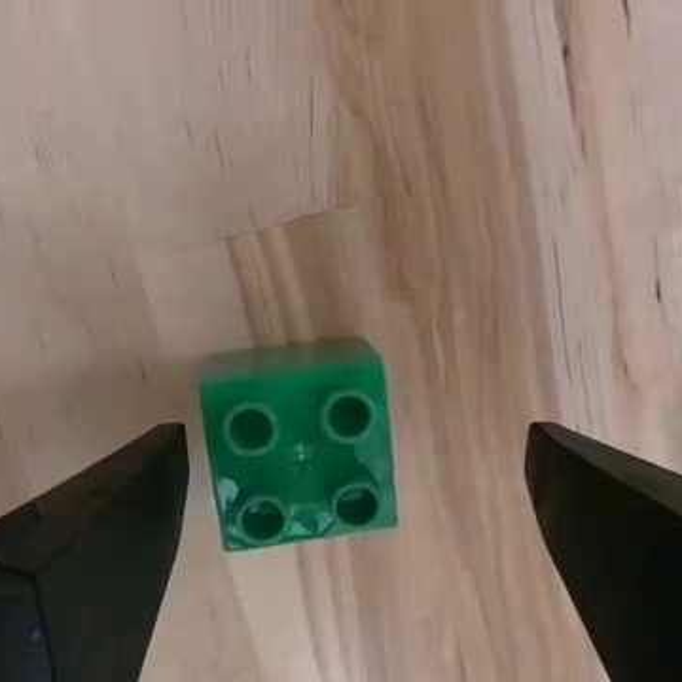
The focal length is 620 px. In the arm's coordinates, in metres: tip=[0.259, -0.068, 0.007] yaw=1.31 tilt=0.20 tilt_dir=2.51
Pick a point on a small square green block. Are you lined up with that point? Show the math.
Small square green block: pixel (298, 446)
Where the gripper would land: (365, 443)
Offset right in the picture ≈ -0.012 m
Offset up in the picture ≈ 0.000 m
Picture right, in the arm's axes = (cos(yaw), sin(yaw)) = (cos(1.31), sin(1.31)) = (0.258, 0.966)
Picture up, in the arm's axes = (-sin(yaw), cos(yaw)) = (-0.966, 0.258)
Move = offset right * picture right + offset up * picture up = -0.012 * (0.258, 0.966) + 0.000 * (-0.966, 0.258) = (-0.003, -0.012) m
New position = tip + move = (0.259, -0.068) + (-0.003, -0.012) = (0.256, -0.080) m
Length of the move = sqrt((-0.003)^2 + (-0.012)^2) = 0.012 m
Lined up (within 0.02 m)? 0.012 < 0.02, so yes
